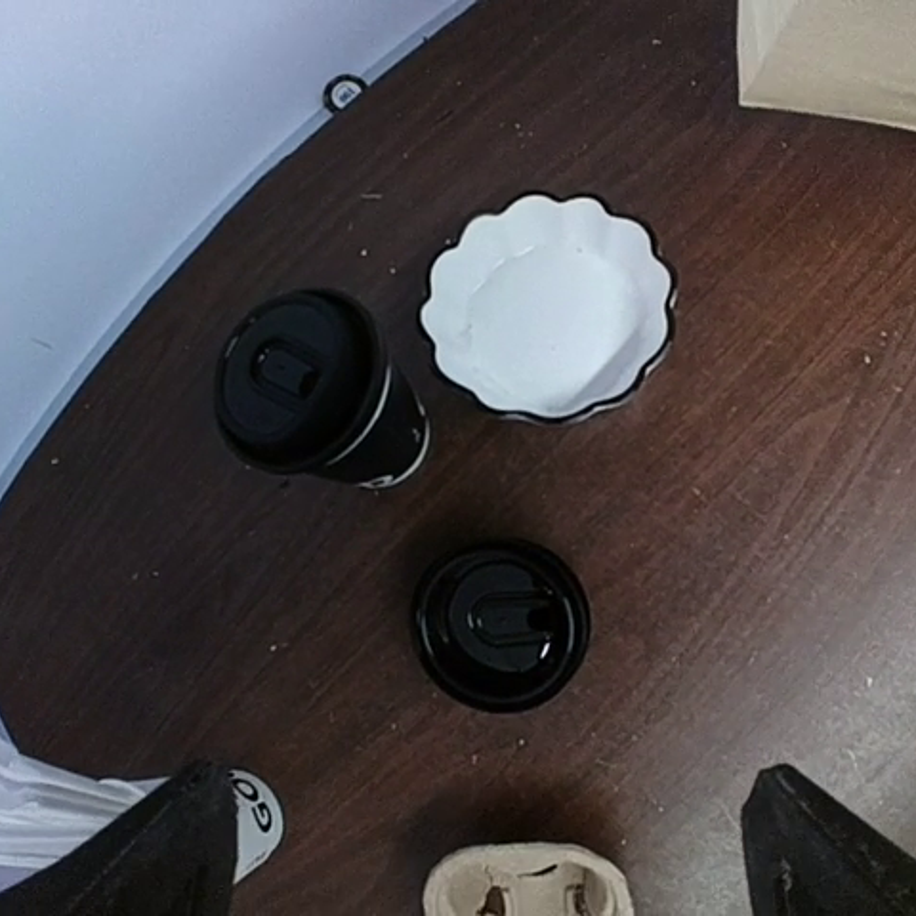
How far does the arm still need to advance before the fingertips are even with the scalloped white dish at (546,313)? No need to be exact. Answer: Around 31 centimetres to go.
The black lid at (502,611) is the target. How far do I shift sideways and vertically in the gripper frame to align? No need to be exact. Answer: Move 1 centimetre right and 11 centimetres down.
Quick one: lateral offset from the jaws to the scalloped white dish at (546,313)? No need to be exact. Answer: Just about 3 centimetres right.
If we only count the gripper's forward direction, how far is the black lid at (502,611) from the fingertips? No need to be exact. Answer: Something like 20 centimetres.
